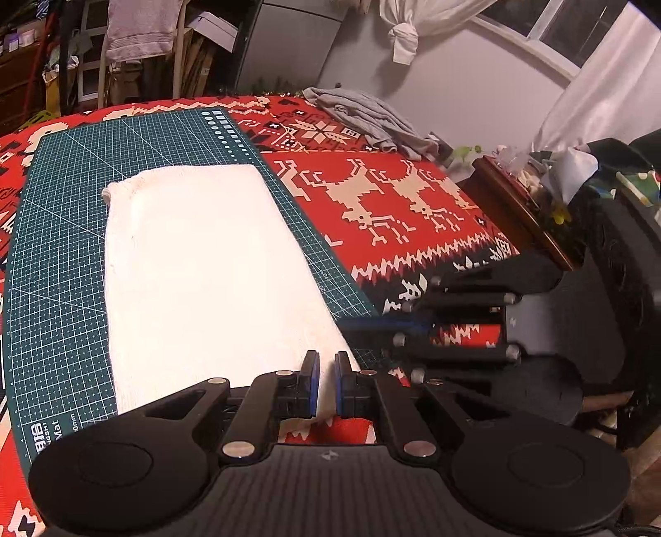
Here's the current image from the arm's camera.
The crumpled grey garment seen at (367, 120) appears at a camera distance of 0.486m.
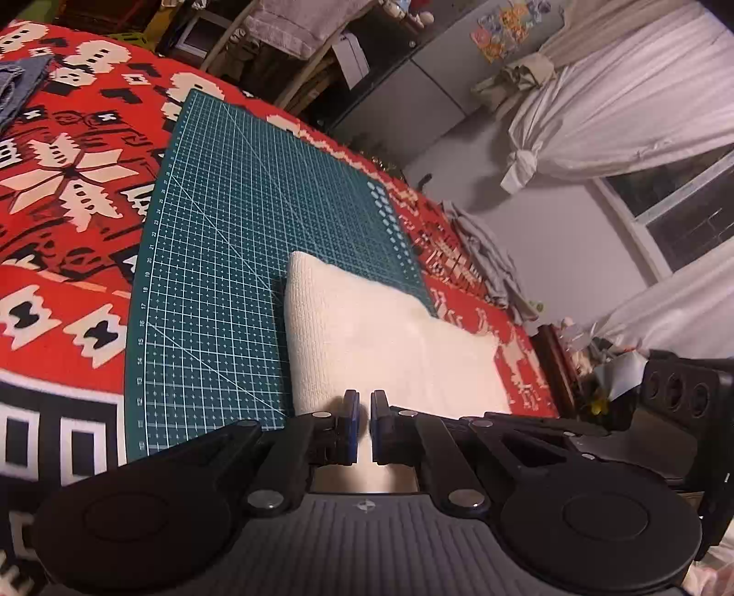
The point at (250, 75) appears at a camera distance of 1.193m.
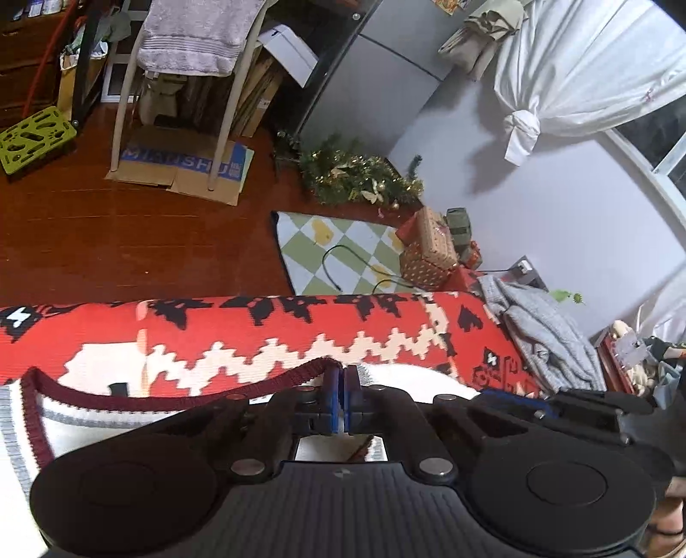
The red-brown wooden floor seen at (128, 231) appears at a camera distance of 0.707m.
